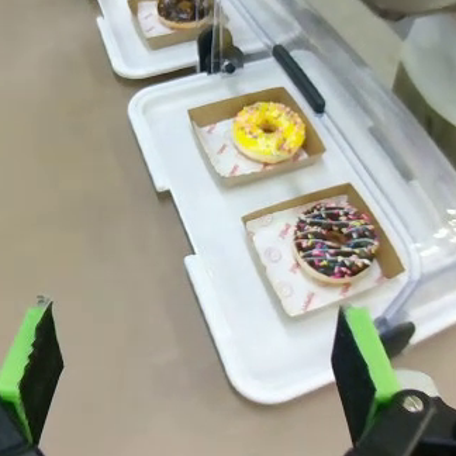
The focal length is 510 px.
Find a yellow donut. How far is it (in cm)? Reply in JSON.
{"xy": [270, 131], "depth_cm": 65.5}
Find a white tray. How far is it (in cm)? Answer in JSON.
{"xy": [276, 355], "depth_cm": 48.5}
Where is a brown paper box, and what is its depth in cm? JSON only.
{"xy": [204, 116], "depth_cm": 68.3}
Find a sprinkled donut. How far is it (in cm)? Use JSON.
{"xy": [335, 237], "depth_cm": 52.6}
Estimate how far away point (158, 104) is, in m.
0.71
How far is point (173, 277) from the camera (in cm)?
56.0
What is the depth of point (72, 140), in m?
0.70
